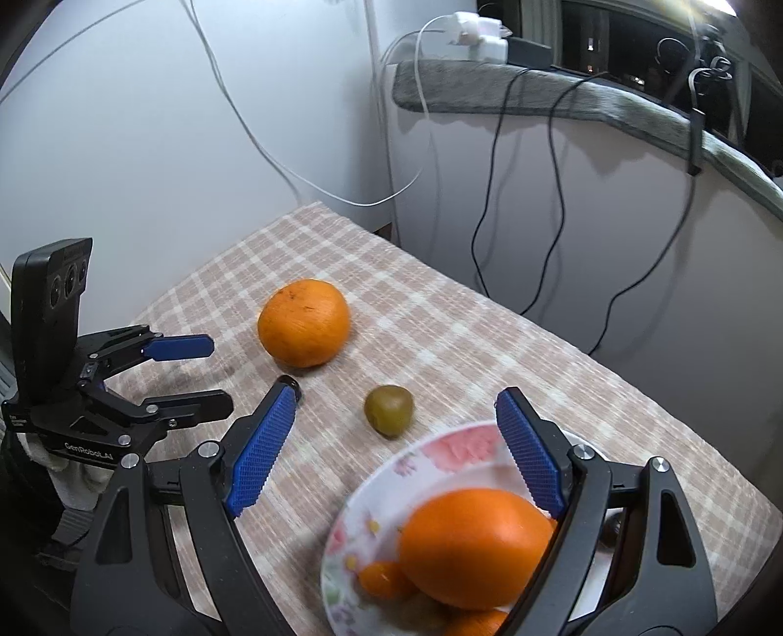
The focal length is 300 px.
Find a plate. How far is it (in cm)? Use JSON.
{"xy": [469, 456], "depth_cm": 15.4}
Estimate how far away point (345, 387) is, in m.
0.220
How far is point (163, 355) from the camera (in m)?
0.181
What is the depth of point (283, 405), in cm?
10.3
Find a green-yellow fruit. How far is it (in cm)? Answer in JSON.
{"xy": [387, 405], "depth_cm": 18.0}
